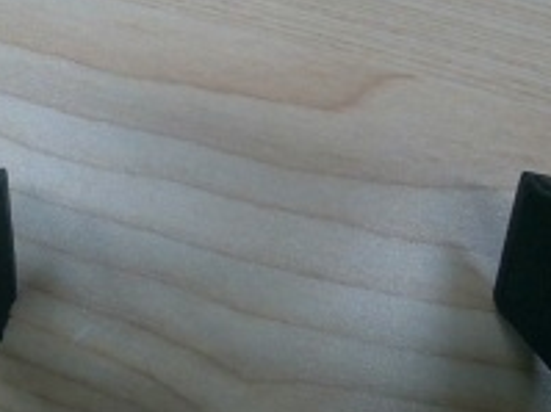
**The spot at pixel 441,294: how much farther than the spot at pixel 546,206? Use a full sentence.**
The spot at pixel 441,294 is more remote from the camera than the spot at pixel 546,206 by 22 millimetres.

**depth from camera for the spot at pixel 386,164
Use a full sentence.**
The distance from the camera to the spot at pixel 386,164 comes out to 116 millimetres.

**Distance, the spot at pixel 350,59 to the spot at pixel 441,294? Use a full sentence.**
Between the spot at pixel 350,59 and the spot at pixel 441,294, the distance is 50 millimetres.

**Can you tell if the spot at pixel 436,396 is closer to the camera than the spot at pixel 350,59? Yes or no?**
Yes.

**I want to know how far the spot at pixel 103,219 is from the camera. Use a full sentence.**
Along the camera's viewing axis, the spot at pixel 103,219 is 105 millimetres out.

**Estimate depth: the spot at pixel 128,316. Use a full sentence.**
Looking through the camera, the spot at pixel 128,316 is about 99 millimetres away.

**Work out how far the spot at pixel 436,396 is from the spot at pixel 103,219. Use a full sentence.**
In the real scene, the spot at pixel 436,396 and the spot at pixel 103,219 are separated by 62 millimetres, point to point.

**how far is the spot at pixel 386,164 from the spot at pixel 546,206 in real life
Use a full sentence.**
Between the spot at pixel 546,206 and the spot at pixel 386,164, the distance is 36 millimetres.

